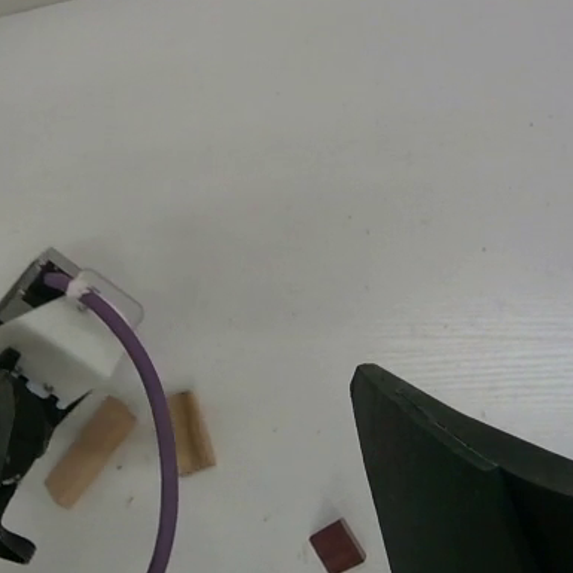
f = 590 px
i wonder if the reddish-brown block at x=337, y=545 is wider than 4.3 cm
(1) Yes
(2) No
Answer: (2) No
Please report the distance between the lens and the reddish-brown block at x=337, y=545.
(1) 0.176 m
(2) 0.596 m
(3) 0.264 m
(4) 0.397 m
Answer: (4) 0.397 m
